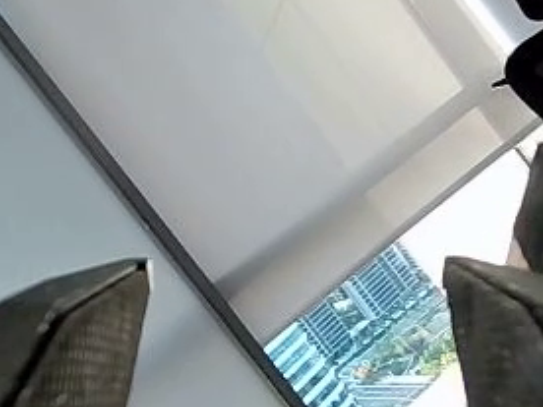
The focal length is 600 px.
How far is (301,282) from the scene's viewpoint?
1560 mm

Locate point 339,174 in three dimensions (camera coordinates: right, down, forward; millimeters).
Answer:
(186, -79, 1622)

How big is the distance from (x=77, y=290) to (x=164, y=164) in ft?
4.80

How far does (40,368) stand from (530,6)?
49.74 inches

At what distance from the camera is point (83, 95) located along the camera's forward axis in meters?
1.51

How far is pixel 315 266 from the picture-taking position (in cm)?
157.4

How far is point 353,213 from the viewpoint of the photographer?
161.7cm

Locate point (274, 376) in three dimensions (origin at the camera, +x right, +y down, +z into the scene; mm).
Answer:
(8, 431, 1460)

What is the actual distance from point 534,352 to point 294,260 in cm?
149.9

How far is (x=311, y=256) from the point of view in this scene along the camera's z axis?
5.165 ft

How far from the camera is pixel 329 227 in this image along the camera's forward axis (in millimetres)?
1597

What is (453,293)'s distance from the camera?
0.10m

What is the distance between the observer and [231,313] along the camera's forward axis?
4.836 ft

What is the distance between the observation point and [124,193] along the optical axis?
4.850ft

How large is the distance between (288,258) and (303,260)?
0.142ft

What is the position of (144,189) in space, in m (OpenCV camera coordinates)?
(-0.316, -0.033, 1.503)

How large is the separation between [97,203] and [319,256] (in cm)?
58.0
